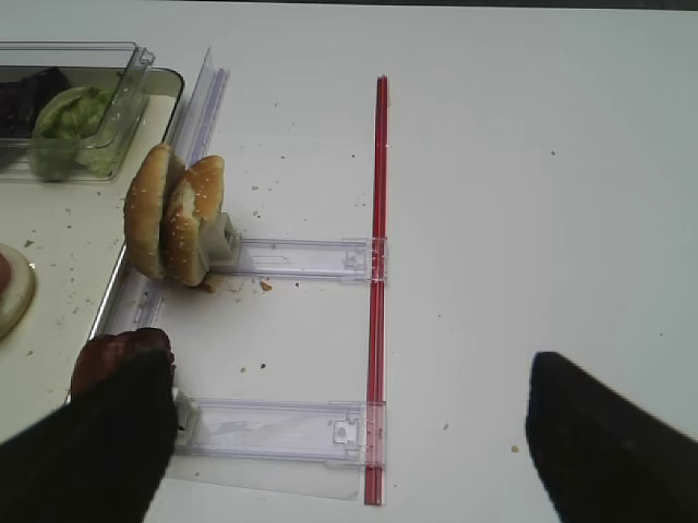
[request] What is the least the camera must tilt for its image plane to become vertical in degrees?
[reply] ~55°
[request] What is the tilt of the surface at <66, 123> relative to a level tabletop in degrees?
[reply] ~19°
